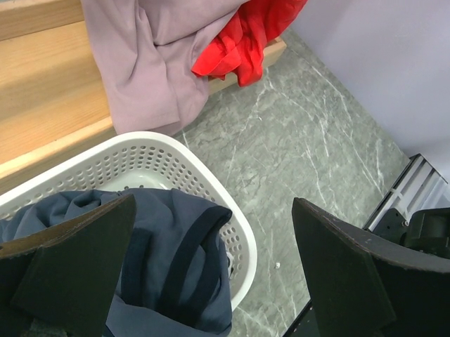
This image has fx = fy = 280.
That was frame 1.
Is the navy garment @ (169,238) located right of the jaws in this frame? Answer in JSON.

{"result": false}

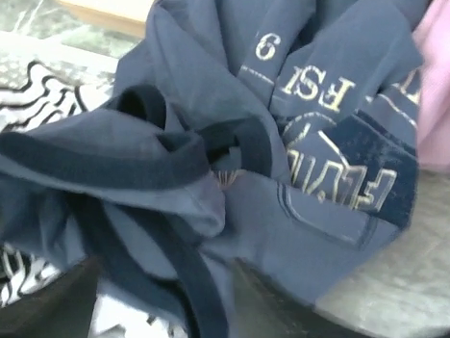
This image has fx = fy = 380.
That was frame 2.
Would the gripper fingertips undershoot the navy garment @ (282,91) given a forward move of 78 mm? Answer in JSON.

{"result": true}

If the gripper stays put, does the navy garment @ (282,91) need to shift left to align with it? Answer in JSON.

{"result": true}

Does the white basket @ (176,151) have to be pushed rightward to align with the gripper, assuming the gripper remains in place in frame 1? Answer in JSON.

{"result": true}

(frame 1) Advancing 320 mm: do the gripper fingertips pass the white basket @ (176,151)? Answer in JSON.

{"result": true}

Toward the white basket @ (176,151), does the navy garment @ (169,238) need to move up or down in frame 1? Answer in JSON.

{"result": "up"}

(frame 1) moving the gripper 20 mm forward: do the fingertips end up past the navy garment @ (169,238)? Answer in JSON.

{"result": false}

